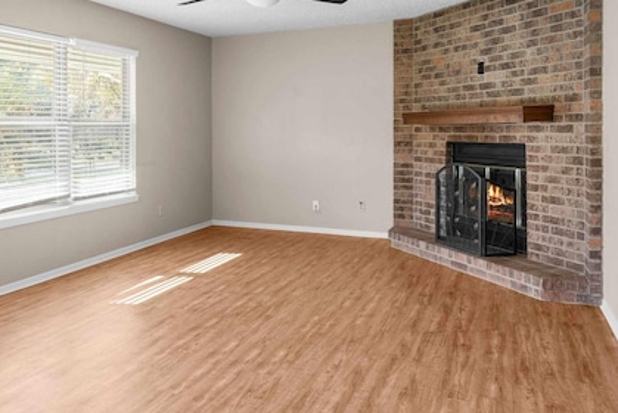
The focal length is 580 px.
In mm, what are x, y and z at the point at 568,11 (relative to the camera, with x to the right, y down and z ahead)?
(2010, -1527, 4638)

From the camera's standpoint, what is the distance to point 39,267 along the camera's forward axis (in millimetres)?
4719

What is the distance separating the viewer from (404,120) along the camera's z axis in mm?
6112

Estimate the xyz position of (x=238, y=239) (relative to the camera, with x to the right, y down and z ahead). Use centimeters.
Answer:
(-84, 39, 675)

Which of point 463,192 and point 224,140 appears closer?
point 463,192

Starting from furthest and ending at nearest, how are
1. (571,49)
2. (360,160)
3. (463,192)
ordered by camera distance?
(360,160) > (463,192) > (571,49)

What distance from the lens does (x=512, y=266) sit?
4.82 m

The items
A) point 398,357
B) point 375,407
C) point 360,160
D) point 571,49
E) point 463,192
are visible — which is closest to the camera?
point 375,407

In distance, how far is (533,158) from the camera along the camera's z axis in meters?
4.96

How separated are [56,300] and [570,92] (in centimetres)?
425

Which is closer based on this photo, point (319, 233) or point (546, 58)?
point (546, 58)

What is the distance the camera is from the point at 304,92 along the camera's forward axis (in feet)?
23.3

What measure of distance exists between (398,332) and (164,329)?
1476mm

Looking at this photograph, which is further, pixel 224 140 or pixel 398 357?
pixel 224 140

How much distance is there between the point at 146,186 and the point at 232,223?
1.70 metres

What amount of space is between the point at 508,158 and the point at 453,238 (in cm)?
89

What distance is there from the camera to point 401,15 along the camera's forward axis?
20.4 feet

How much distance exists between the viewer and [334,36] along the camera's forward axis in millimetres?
6885

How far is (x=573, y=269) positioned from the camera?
467 centimetres

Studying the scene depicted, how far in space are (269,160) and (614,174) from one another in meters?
4.32

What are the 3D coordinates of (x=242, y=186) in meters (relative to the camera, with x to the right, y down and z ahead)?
(-0.88, -0.26, 7.56)

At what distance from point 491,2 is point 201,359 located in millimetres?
4123

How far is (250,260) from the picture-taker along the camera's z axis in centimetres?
568
